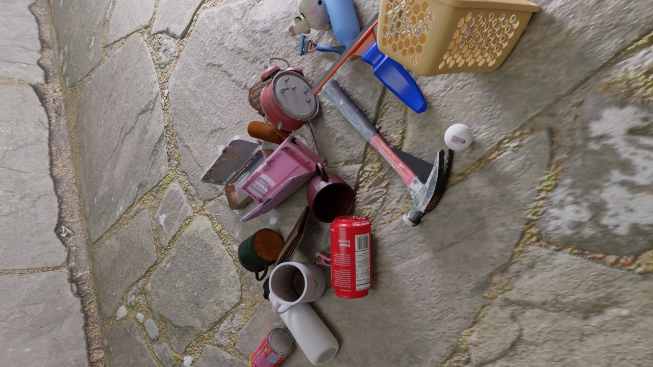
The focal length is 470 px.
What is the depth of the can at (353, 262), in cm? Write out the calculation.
Edges: (350, 215), (350, 298)
Physical span across the view ~ 15.3 cm
Span in pixels = 298 - 215 = 83 px
Distance = focal length * physical span / span in pixels = 470 * 15.3 / 83 = 86.6 cm
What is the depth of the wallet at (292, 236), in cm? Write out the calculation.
Edges: (309, 208), (276, 265)
Physical span across the view ~ 14.0 cm
Span in pixels = sqrt((309 - 276)**2 + (265 - 208)**2) = 66 px
Distance = focal length * physical span / span in pixels = 470 * 14.0 / 66 = 99.7 cm
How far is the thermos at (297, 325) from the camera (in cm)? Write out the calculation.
Edges: (268, 276), (328, 360)
Physical span across the view ~ 22.5 cm
Span in pixels = sqrt((328 - 268)**2 + (360 - 276)**2) = 103 px
Distance = focal length * physical span / span in pixels = 470 * 22.5 / 103 = 102.7 cm
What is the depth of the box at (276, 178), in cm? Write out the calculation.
Edges: (240, 221), (311, 150)
Physical span across the view ~ 21.2 cm
Span in pixels = sqrt((311 - 240)**2 + (221 - 150)**2) = 100 px
Distance = focal length * physical span / span in pixels = 470 * 21.2 / 100 = 99.6 cm
